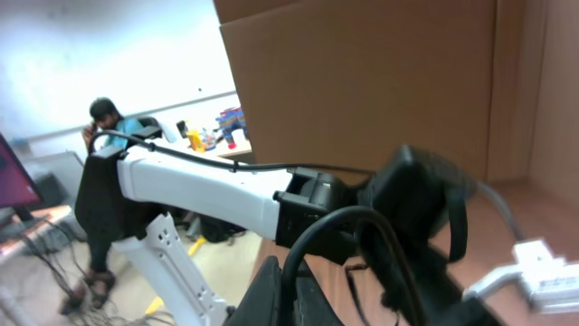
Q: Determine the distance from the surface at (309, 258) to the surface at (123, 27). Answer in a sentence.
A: The real-world distance between the surface at (309, 258) and the surface at (123, 27) is approximately 236.5 centimetres.
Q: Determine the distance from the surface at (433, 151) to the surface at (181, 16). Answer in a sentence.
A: The real-world distance between the surface at (433, 151) and the surface at (181, 16) is approximately 207.8 centimetres.
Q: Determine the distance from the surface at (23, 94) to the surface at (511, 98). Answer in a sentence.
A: The real-world distance between the surface at (23, 94) and the surface at (511, 98) is approximately 344.6 centimetres.
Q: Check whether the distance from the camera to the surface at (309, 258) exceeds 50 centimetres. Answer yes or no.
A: yes
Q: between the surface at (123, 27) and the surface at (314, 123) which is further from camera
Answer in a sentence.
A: Between the surface at (123, 27) and the surface at (314, 123), the more distant from the lens is the surface at (123, 27).
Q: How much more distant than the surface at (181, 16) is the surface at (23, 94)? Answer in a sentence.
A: The difference in camera distance, the surface at (23, 94) minus the surface at (181, 16), is 38.9 centimetres.
